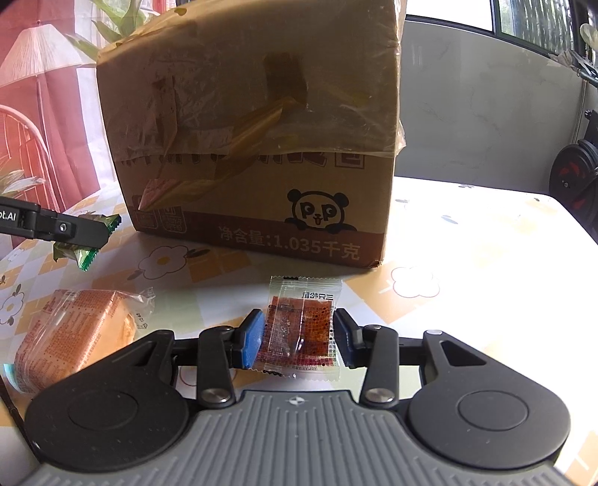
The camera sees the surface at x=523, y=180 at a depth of 121.4 cm.
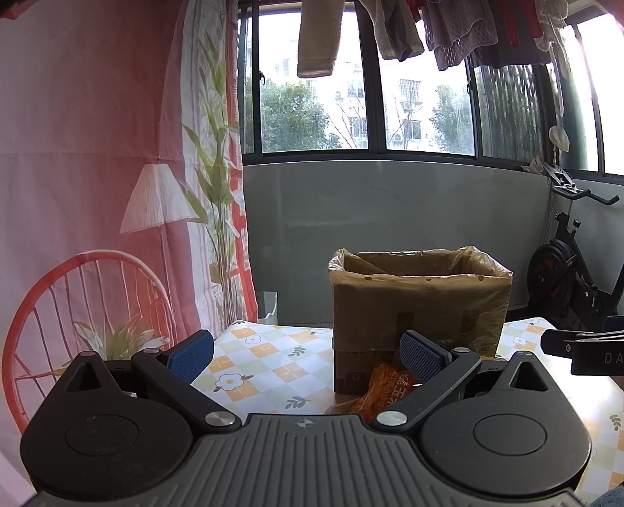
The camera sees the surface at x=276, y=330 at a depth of 74.4 cm.
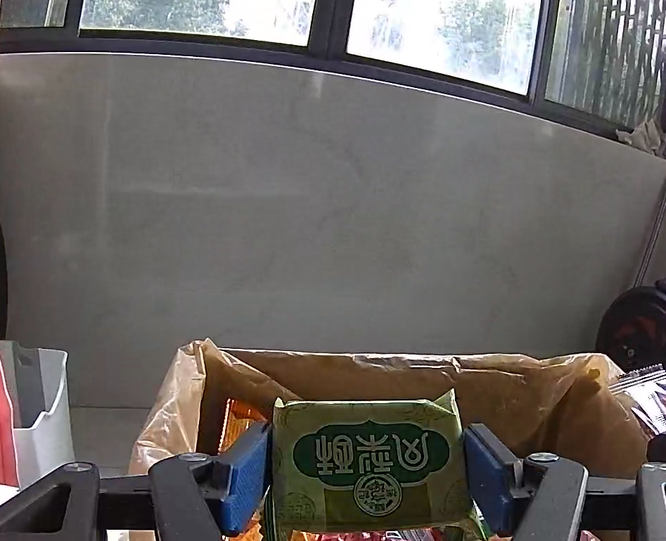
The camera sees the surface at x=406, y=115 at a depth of 140.8 cm.
